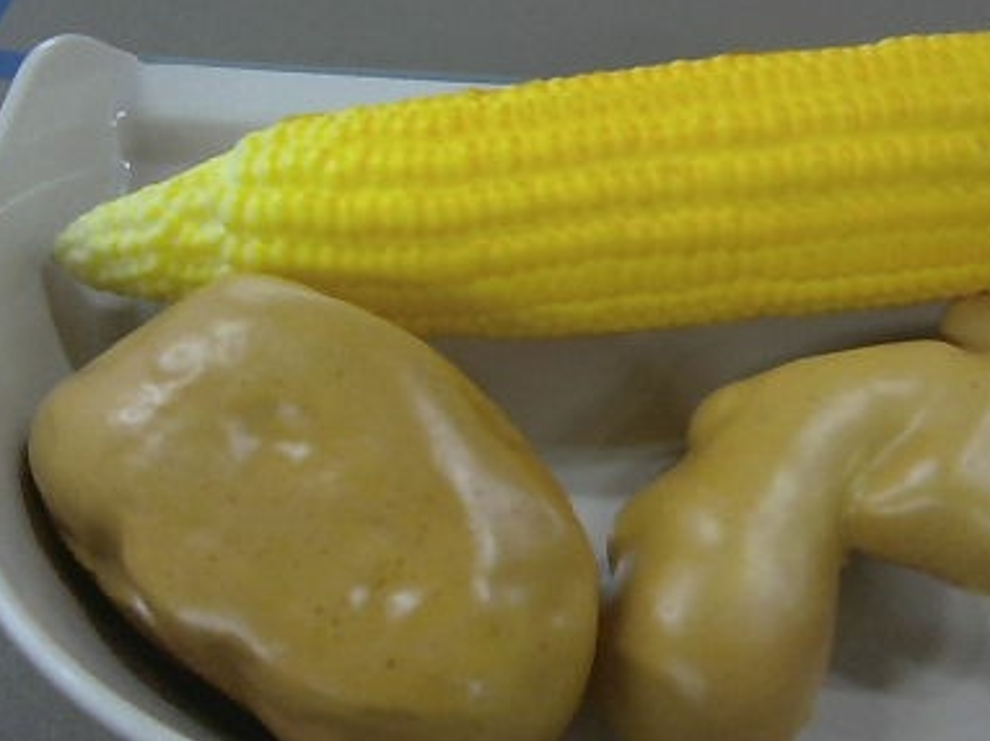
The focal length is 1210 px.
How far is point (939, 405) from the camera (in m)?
0.211
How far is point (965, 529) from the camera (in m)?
0.202
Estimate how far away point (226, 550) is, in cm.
16.4
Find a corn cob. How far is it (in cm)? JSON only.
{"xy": [936, 164], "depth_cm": 21.9}
